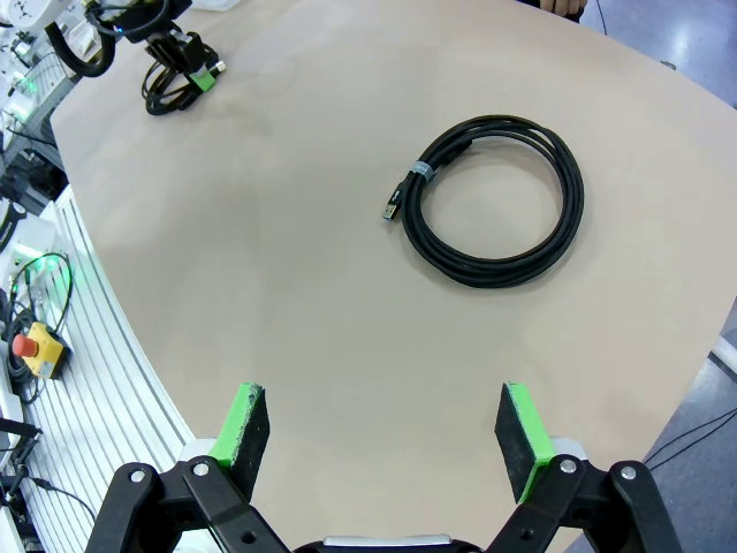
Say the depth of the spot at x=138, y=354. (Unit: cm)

56.6 centimeters

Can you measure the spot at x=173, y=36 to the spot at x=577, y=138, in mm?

478 millimeters

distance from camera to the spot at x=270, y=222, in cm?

38.7 centimeters

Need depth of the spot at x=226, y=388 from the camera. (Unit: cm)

33.8 centimeters

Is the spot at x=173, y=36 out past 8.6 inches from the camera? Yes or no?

yes

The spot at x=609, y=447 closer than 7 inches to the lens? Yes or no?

no

